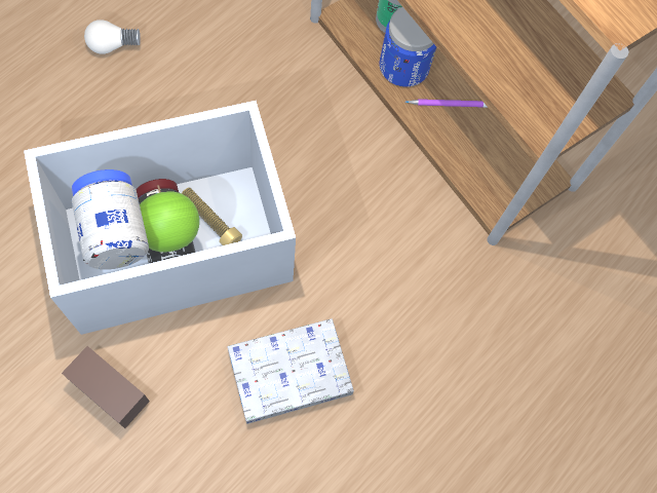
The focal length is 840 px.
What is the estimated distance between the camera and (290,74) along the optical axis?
131.7 cm

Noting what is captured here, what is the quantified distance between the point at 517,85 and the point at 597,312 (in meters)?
0.371

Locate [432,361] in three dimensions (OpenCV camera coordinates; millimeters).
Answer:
(145, 159, 1168)

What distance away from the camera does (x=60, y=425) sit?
110.6 centimetres

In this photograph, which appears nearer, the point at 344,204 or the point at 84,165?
the point at 84,165

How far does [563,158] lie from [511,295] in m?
0.242

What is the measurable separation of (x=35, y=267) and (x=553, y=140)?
72.1 cm

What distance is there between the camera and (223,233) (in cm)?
118.9

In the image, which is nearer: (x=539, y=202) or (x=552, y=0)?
(x=539, y=202)

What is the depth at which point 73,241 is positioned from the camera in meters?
1.194

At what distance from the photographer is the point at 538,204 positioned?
1.246 m

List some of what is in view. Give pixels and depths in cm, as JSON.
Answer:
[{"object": "box", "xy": [290, 371], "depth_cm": 112.4}, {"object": "block", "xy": [106, 386], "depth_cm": 107.9}, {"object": "pen", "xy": [448, 103], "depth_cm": 128.9}, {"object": "bulb", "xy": [109, 36], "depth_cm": 127.2}]

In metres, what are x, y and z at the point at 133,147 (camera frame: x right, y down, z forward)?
(-0.255, -0.130, 1.102)

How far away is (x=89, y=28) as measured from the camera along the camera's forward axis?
1.270m

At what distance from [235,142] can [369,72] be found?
0.888ft

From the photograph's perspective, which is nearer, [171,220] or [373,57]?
[171,220]

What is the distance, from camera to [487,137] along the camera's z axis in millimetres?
1282

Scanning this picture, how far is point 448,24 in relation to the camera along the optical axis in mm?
1067
